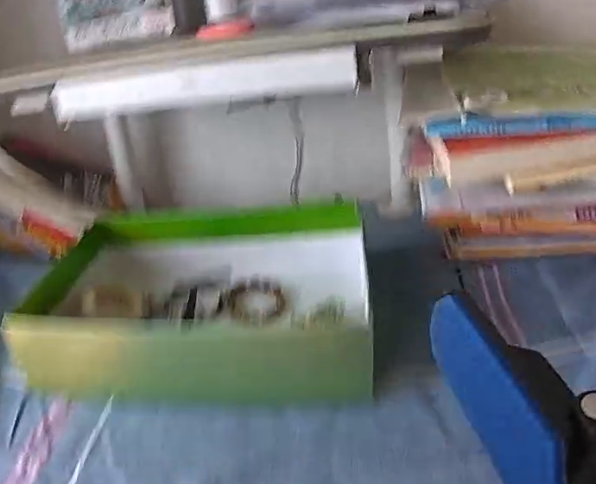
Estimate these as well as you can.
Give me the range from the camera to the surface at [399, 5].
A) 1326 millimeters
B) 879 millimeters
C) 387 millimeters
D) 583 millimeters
C
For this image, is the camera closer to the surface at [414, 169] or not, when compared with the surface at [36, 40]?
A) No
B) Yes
B
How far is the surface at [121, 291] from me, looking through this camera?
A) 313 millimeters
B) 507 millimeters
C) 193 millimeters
B
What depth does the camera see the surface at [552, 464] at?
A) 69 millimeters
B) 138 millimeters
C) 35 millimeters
A
